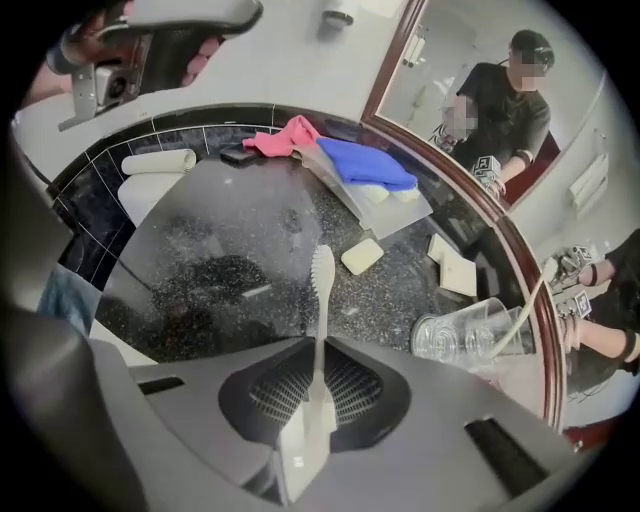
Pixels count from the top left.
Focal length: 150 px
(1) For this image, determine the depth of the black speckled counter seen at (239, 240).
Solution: Around 173 millimetres.
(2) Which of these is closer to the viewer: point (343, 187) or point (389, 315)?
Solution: Point (389, 315).
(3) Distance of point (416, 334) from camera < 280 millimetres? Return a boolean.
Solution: True
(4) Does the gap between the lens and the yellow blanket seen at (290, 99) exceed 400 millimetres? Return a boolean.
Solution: This image doesn't seem to have a yellow blanket in it.
